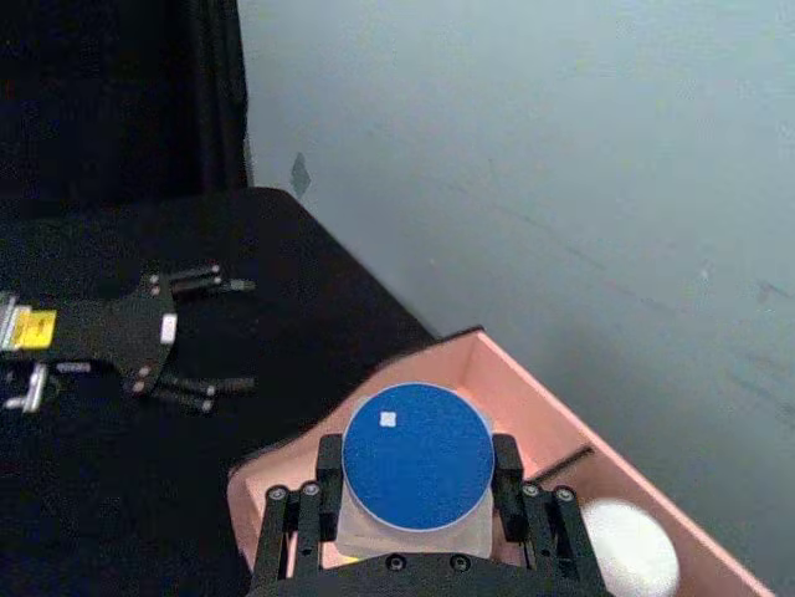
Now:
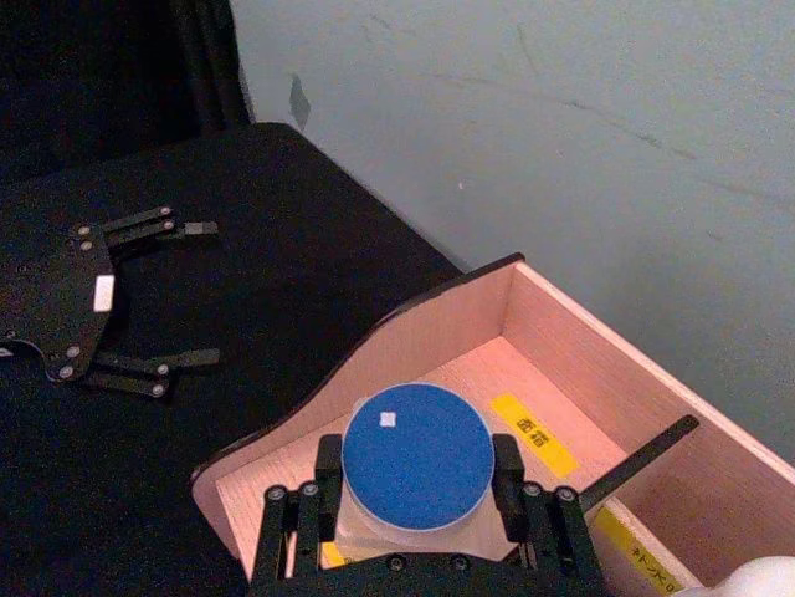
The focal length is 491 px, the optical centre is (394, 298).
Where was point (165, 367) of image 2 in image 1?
[213, 388]
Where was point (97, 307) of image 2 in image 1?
[163, 339]
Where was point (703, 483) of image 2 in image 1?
[598, 496]
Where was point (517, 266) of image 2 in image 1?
[478, 335]
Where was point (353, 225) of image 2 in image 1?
[342, 287]
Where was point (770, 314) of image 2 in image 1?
[654, 381]
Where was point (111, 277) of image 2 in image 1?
[174, 316]
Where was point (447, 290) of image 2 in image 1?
[426, 349]
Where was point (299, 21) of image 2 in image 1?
[309, 114]
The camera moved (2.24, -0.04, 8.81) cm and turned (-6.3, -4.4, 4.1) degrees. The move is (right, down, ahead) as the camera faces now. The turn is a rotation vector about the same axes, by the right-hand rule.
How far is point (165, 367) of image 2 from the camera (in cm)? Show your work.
Match in image 1: (213, 388)
Lens distortion: small
Corrected for the turn = (213, 388) rotated by (6.3, 4.4, -4.1) degrees = (262, 342)
Parallax in x = 262 − 165 = 97 px
Pixels from centre = 262 − 394 = -132 px
Depth = (focal length × move right − pixels from centre × move ahead) ÷ parallax = (491 × 2.24 − (-132) × 8.81) ÷ 97 = (1099.84 − (-1162.92)) ÷ 97 = 2262.76 ÷ 97 = 23.3 cm
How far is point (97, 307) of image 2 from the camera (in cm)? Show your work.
Match in image 1: (163, 339)
Lens distortion: small
Corrected for the turn = (163, 339) rotated by (6.3, 4.4, -4.1) degrees = (210, 299)
Parallax in x = 210 − 97 = 113 px
Pixels from centre = 210 − 394 = -184 px
Depth = (focal length × move right − pixels from centre × move ahead) ÷ parallax = (491 × 2.24 − (-184) × 8.81) ÷ 113 = (1099.84 − (-1621.04)) ÷ 113 = 2720.88 ÷ 113 = 24.1 cm
